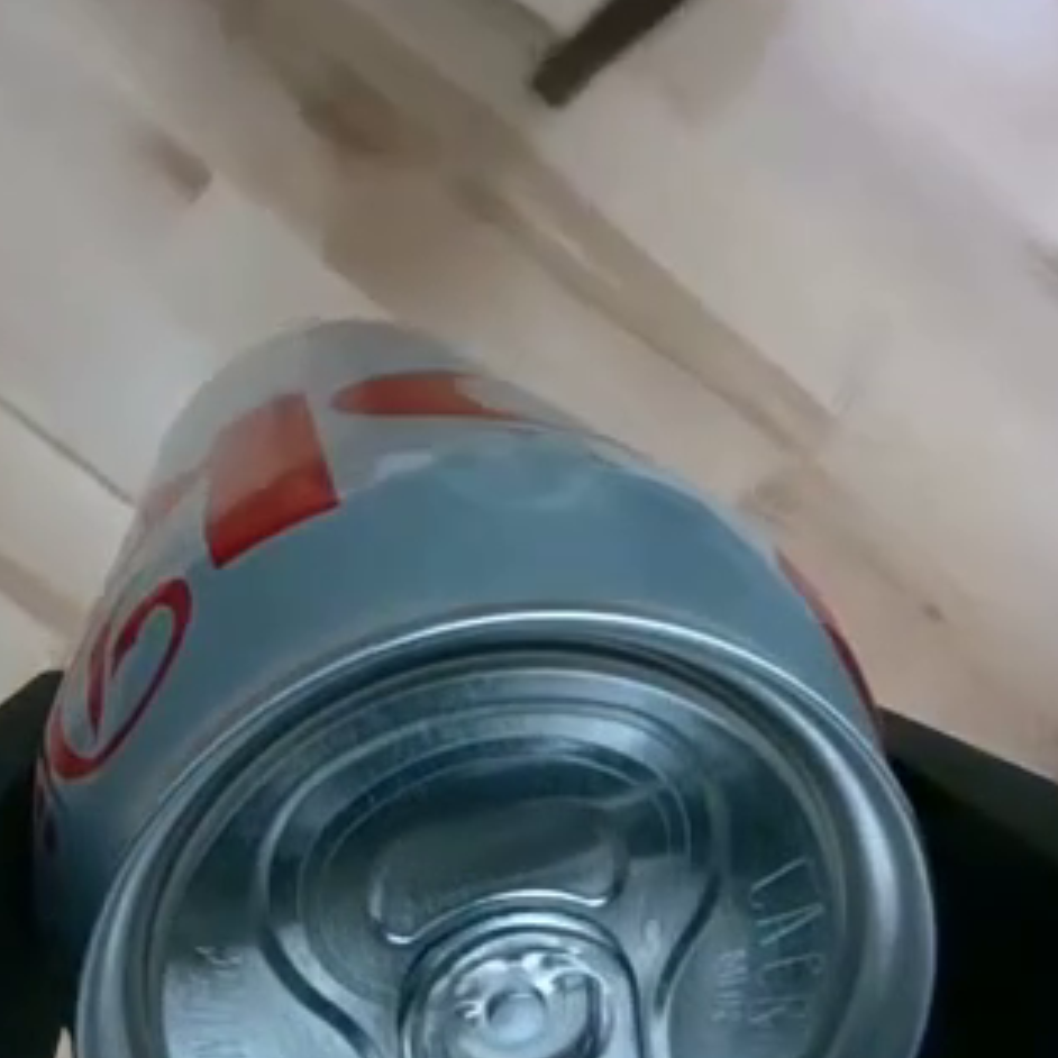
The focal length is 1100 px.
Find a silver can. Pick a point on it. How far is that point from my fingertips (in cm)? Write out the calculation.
Where the fingertips would meet: pixel (476, 734), depth: about 10.9 cm
Silver can: pixel (483, 874), depth: about 6.9 cm
Ahead = object depth - fingertip depth = 6.9 - 10.9 = -4.0 cm
Right of the fingertips: about -0.3 cm
Down from the fingertips: about 0.2 cm
Straight-line distance = sqrt(ahead^2 + right^2 + down^2) = sqrt((-4.0)^2 + (-0.3)^2 + 0.2^2) = 4.0 cm
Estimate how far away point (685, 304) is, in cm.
30.3
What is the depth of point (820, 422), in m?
0.310
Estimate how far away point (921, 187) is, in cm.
29.7
